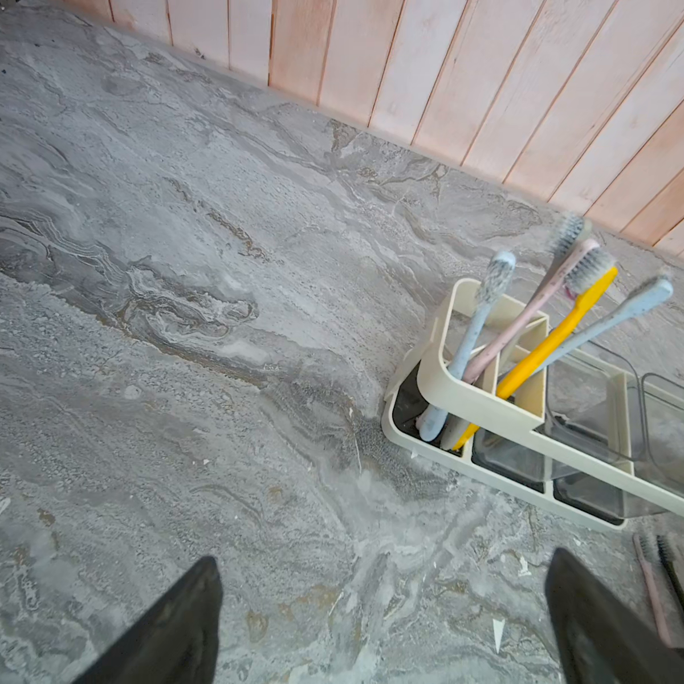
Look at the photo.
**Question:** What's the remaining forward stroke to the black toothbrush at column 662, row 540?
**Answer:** roughly 17 centimeters

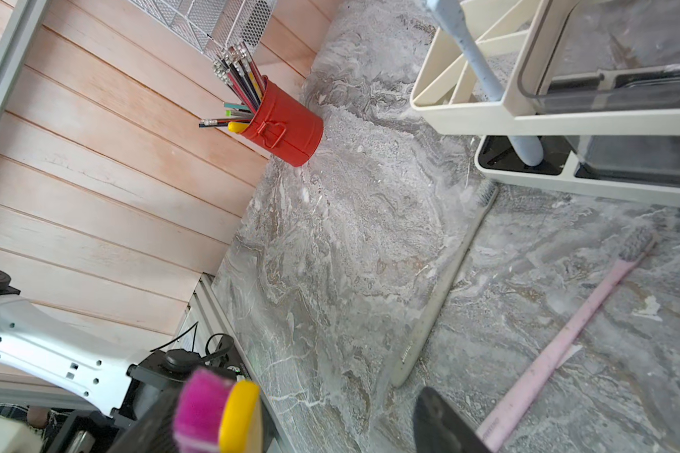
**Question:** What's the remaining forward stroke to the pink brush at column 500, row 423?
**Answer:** roughly 9 centimeters

